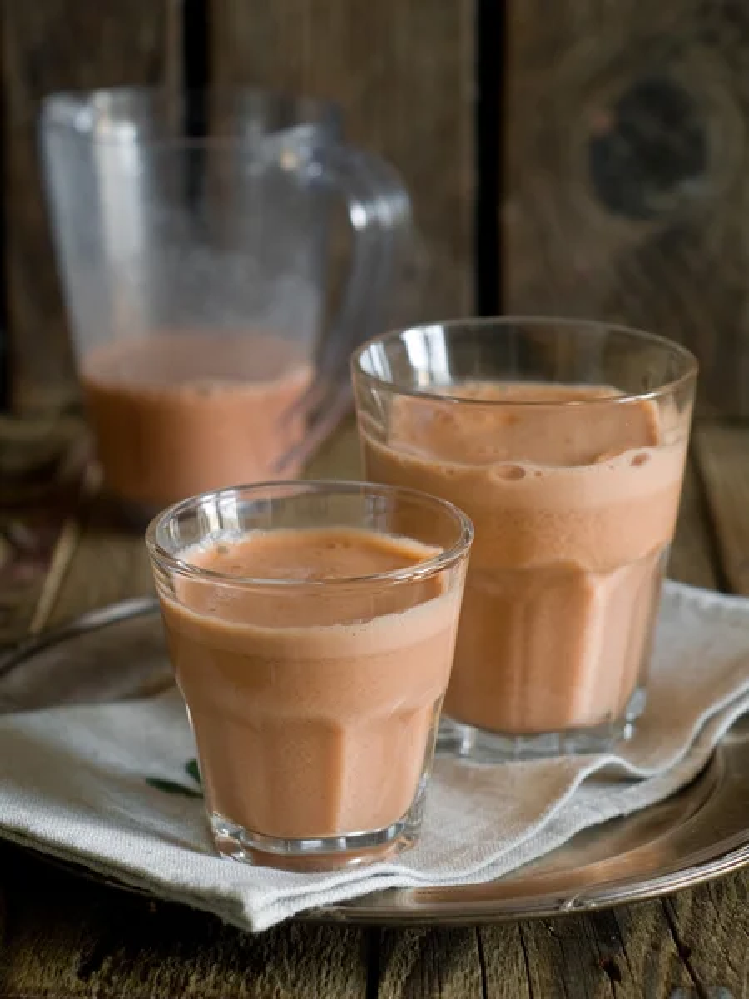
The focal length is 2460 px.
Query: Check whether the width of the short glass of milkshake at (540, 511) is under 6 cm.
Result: No.
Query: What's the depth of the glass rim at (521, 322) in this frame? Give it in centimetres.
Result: 76.1 cm.
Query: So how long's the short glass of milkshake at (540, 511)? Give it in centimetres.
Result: 12.7 cm.
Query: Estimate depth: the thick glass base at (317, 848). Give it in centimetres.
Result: 65.8 cm.
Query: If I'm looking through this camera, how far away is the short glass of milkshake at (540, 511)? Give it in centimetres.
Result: 69.2 cm.
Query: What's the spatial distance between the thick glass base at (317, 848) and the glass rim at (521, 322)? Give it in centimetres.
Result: 19.0 cm.
